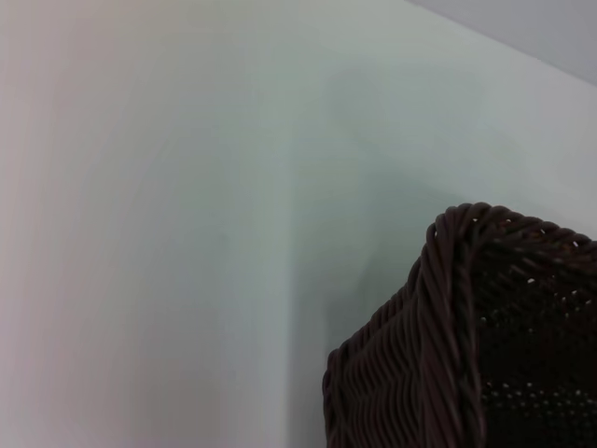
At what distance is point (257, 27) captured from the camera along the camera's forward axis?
37.5 cm

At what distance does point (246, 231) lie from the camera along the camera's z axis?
1.023 feet

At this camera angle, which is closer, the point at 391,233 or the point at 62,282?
the point at 62,282

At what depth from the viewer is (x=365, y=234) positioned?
35.0 centimetres

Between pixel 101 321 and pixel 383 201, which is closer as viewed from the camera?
pixel 101 321

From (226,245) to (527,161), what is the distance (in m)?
0.276

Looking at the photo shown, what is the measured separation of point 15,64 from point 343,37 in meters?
0.220

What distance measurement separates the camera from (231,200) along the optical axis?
1.034 ft

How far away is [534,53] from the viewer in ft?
1.675

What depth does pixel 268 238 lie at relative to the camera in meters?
0.316

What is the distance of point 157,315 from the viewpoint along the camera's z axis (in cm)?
27.1

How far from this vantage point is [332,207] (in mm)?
346

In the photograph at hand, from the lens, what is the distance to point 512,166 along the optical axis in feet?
1.454

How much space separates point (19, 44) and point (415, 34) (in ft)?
0.948

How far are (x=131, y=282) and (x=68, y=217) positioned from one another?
0.043m

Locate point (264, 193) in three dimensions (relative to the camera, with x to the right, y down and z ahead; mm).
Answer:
(-16, -19, 327)

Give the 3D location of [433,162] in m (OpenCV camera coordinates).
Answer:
(0.100, -0.045, 0.403)

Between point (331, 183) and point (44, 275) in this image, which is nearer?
point (44, 275)

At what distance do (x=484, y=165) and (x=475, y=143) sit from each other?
1.9 centimetres

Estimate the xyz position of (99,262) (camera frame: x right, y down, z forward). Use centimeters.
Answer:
(-9.1, 1.7, 26.9)

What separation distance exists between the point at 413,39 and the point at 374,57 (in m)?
0.051
